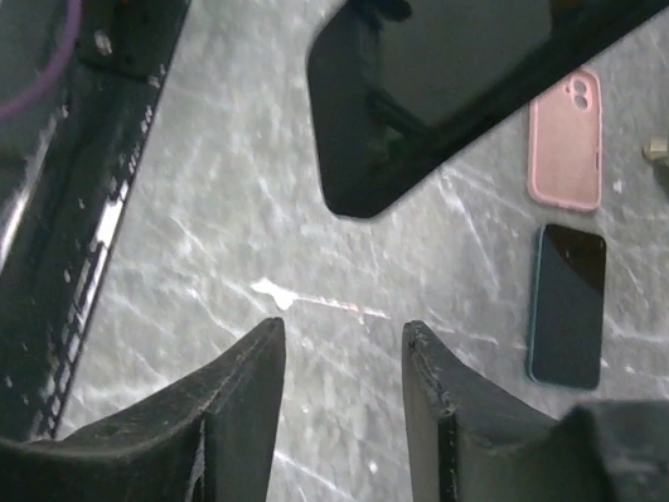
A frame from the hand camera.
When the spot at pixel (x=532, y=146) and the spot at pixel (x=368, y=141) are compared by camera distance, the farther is the spot at pixel (x=532, y=146).
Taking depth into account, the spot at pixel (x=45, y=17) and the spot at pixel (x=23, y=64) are 1.8 inches apart.
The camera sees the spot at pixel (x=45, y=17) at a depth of 17.1 inches.
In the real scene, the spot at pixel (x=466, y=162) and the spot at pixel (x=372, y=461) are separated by 10.8 inches, point to point.
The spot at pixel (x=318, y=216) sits 17.8 inches from the camera.
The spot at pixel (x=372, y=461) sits 16.3 inches from the camera.
